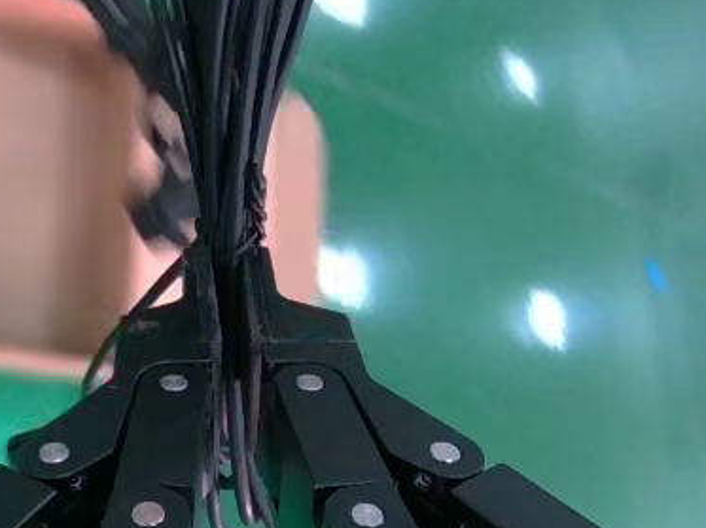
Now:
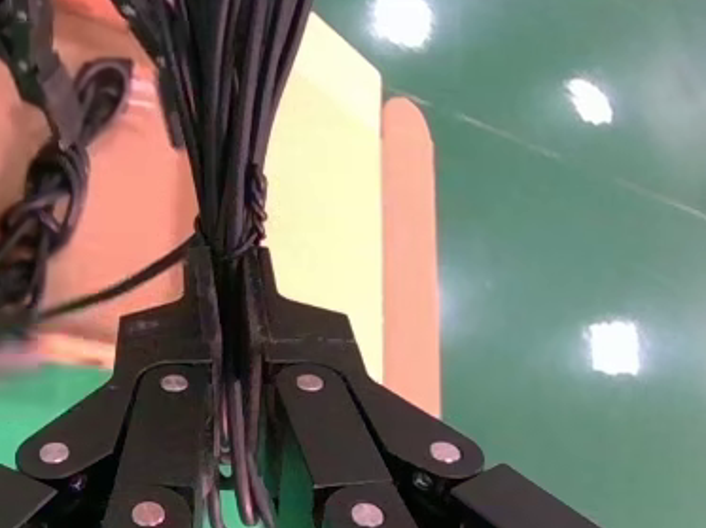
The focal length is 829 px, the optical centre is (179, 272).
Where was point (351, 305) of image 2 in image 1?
hidden
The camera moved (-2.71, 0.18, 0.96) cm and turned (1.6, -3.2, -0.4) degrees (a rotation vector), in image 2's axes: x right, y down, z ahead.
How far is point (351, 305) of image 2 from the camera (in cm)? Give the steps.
Match in image 1: hidden, so can't triangulate
Depth by eye ≈ 62.5 cm
